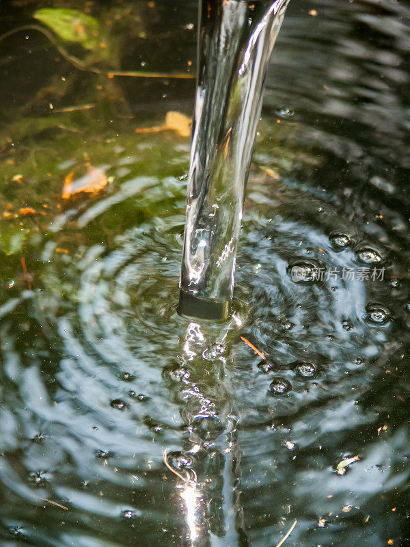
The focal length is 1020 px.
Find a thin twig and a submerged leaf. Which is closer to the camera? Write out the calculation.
Thin twig: pixel (51, 502), depth ~ 54.4 cm
Submerged leaf: pixel (71, 25), depth ~ 84.7 cm
Compare the depths: 54.4 < 84.7
Closer to the camera: thin twig
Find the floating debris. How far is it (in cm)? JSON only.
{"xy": [85, 182], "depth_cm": 71.4}
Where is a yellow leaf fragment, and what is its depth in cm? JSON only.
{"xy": [171, 124], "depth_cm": 76.9}
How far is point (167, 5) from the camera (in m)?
0.868
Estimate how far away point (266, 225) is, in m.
0.684
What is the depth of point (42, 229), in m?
0.680
